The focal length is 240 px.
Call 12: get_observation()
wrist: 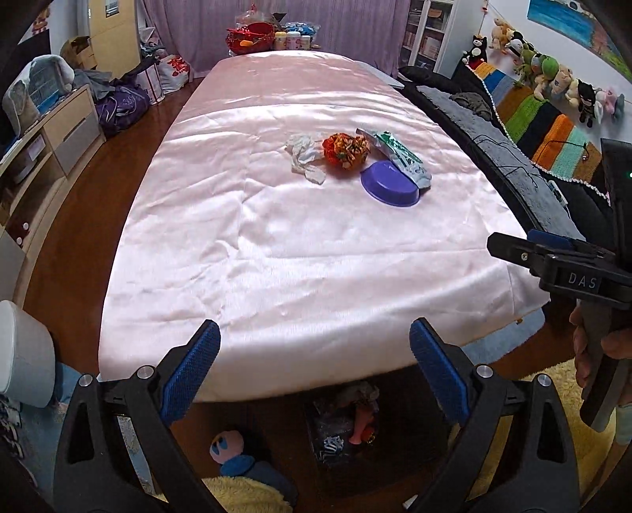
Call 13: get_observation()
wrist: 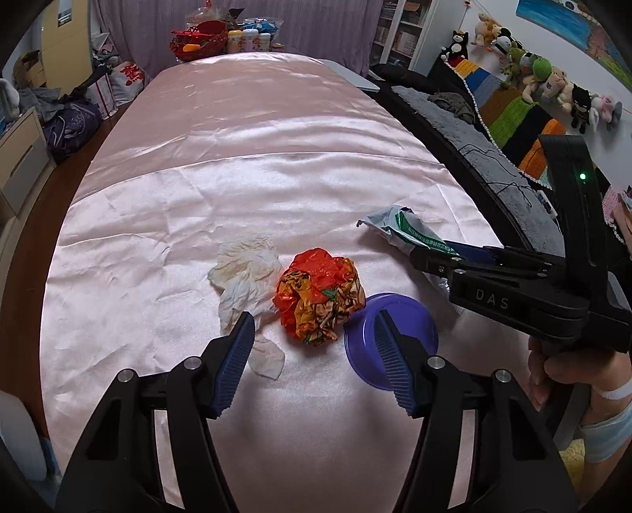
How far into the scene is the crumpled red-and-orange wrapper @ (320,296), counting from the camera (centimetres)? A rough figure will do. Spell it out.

Thirteen centimetres.

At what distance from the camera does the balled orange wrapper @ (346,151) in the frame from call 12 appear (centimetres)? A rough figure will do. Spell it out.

Twenty-five centimetres.

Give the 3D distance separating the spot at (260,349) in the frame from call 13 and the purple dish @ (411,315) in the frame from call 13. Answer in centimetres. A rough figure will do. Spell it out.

Eleven centimetres.

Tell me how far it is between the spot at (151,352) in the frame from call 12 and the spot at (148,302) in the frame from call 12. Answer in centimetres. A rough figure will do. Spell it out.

Four centimetres.

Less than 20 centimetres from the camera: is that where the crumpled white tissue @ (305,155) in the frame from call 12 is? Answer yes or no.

No.

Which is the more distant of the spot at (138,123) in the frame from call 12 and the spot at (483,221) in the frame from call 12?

The spot at (138,123) in the frame from call 12.

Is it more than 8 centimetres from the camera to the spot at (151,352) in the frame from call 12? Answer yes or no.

Yes.

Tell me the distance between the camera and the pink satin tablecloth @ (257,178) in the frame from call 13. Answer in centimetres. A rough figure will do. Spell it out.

Twenty-four centimetres.

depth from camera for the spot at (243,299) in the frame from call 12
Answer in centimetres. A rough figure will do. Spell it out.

Eighteen centimetres.

